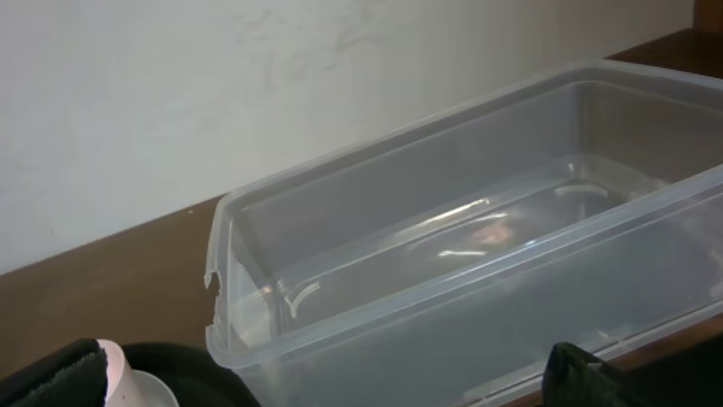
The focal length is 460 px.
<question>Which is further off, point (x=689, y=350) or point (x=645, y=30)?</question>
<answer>point (x=645, y=30)</answer>
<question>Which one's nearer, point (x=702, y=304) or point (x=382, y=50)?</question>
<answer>point (x=702, y=304)</answer>
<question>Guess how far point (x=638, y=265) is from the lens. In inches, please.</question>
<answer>9.7 inches</answer>
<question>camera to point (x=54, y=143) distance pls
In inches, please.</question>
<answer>21.6 inches</answer>
